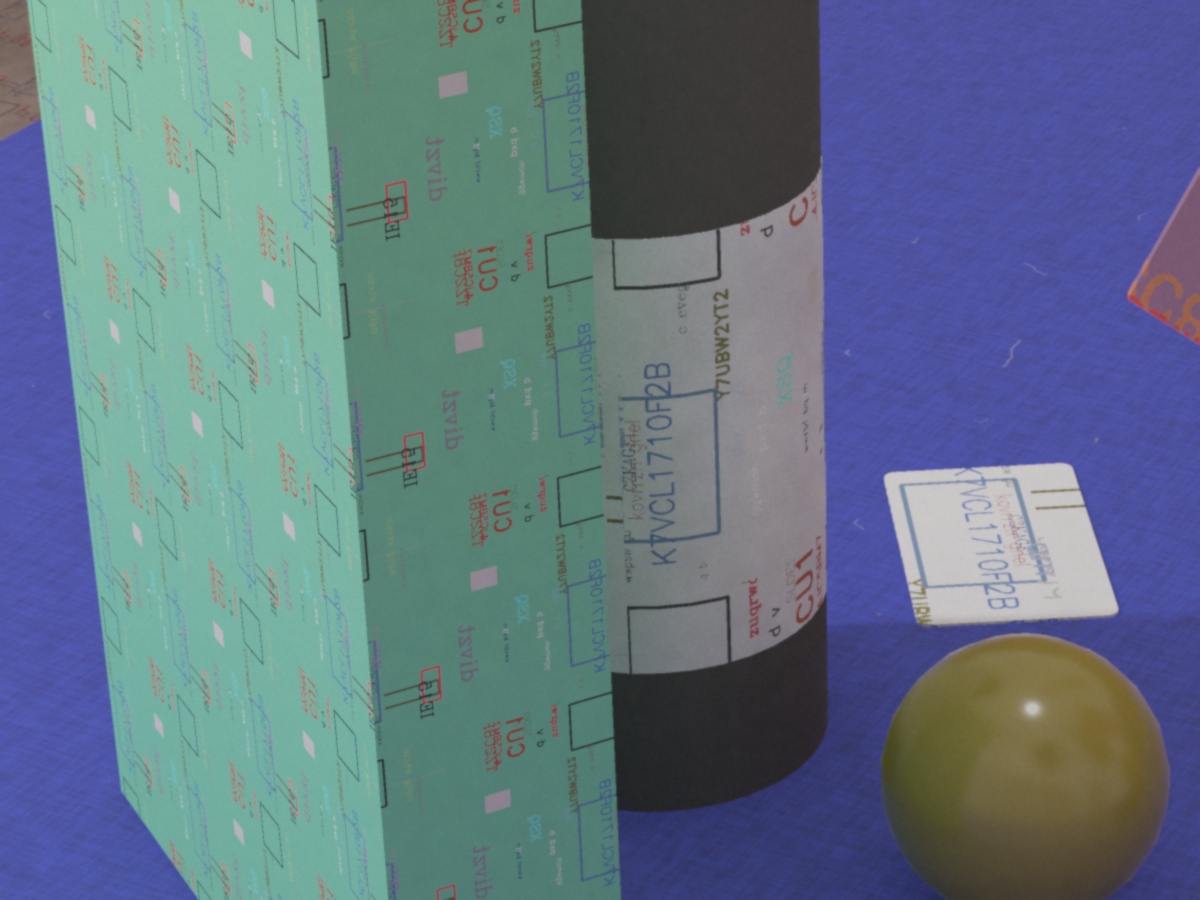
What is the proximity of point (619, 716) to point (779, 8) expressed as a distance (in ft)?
0.596

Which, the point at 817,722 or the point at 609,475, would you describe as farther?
the point at 817,722

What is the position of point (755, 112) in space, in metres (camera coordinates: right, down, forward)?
(0.035, -0.076, 0.833)

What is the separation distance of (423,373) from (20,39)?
11.033ft

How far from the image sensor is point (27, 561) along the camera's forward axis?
3.391 ft

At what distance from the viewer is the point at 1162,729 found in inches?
36.76

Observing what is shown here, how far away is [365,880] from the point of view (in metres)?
0.756

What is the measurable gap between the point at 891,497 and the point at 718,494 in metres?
0.182

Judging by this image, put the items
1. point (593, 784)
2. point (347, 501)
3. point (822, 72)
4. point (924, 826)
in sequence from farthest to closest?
point (822, 72) > point (924, 826) > point (593, 784) > point (347, 501)

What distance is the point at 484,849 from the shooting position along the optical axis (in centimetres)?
75.1

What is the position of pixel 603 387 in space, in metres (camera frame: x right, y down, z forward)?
(0.001, -0.014, 0.856)

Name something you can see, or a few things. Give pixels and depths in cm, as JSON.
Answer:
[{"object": "ball", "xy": [1024, 773], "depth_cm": 82.3}]

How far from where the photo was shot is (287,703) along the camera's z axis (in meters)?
0.776

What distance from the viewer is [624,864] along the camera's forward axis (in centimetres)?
89.0

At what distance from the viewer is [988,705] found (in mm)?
830

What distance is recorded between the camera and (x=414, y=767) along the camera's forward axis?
2.410 feet

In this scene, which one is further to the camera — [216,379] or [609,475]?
[609,475]

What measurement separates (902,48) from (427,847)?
660 mm
